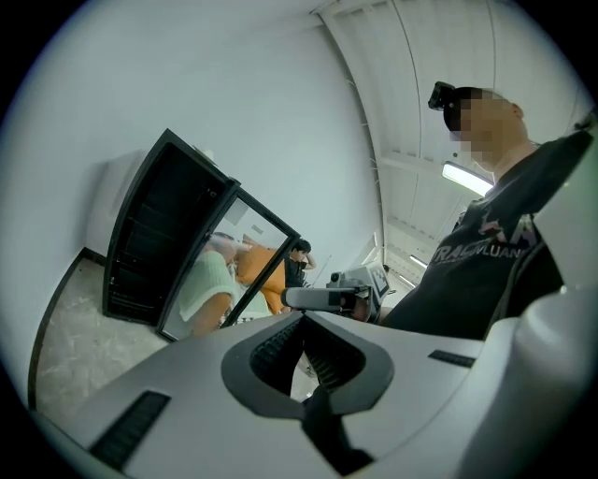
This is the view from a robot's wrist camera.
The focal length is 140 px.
| depth excess of point (320, 154) over point (223, 120) (m) | 0.66 |
| further back: point (349, 192) or point (213, 319) | point (349, 192) |
| camera range to point (198, 324) (m) | 0.66 |
| range to point (385, 146) (m) | 1.70 |
| distance from point (198, 324) to point (217, 131) (m) | 1.27 |
